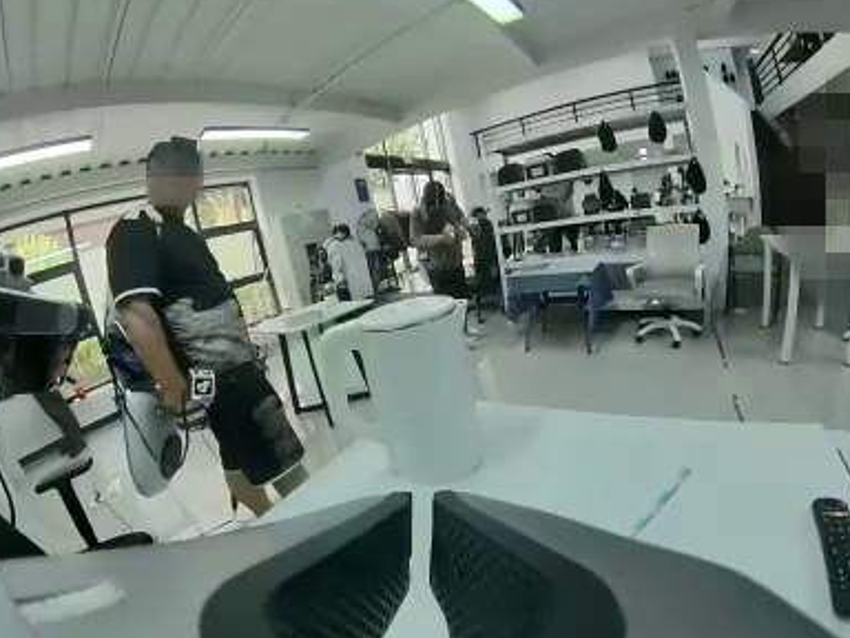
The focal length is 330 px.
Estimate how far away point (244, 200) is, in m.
4.62
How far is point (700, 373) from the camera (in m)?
1.80
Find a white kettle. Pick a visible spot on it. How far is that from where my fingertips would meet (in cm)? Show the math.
Where the fingertips would meet: at (407, 493), depth ≈ 10.7 cm
White kettle: at (423, 371), depth ≈ 40.6 cm
Ahead = object depth - fingertip depth = 40.6 - 10.7 = 29.9 cm
Right of the fingertips ≈ 0.1 cm
Down from the fingertips ≈ -1.0 cm
Total distance = √(ahead² + right² + down²) = √(29.9² + 0.1² + (-1.0)²) = 29.9 cm
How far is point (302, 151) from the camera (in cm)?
475.7
